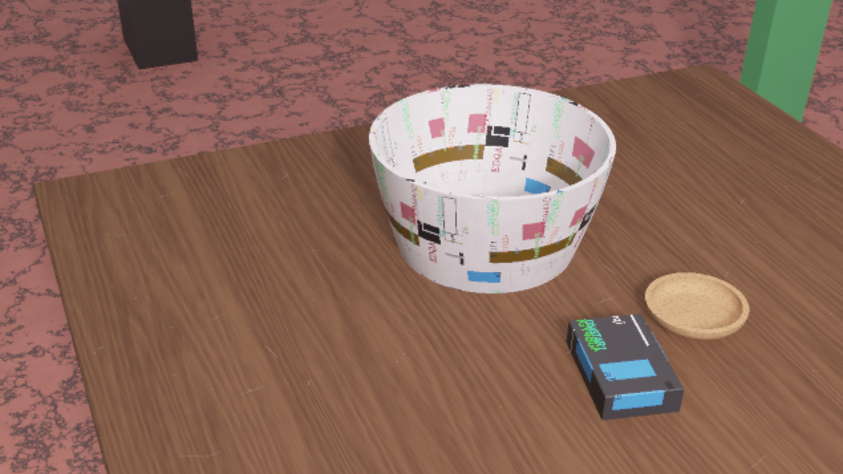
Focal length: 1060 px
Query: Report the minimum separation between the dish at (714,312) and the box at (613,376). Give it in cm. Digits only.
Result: 1.6
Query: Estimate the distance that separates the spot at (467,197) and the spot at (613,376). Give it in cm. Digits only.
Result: 17.7
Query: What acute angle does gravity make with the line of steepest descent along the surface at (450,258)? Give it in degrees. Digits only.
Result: 15
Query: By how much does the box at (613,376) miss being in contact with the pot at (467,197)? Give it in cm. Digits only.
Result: 6.9
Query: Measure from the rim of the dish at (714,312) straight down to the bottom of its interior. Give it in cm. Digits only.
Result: 1.3
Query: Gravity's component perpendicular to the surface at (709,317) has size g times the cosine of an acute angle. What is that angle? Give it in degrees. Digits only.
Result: 0
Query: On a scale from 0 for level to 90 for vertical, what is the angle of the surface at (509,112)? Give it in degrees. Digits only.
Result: 80
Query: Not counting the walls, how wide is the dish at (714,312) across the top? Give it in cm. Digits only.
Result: 7.4
